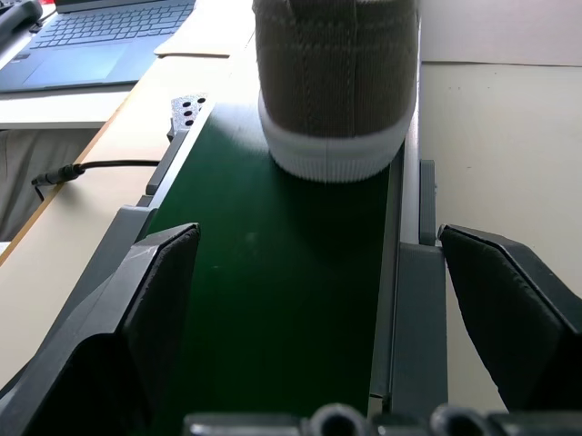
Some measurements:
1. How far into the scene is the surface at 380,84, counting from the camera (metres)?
0.101 m
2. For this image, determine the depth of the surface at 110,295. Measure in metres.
0.064 m
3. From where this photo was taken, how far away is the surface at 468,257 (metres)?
0.092 m
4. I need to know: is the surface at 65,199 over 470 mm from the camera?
no
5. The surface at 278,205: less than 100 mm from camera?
no
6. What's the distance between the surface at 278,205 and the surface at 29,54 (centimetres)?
46.9 cm
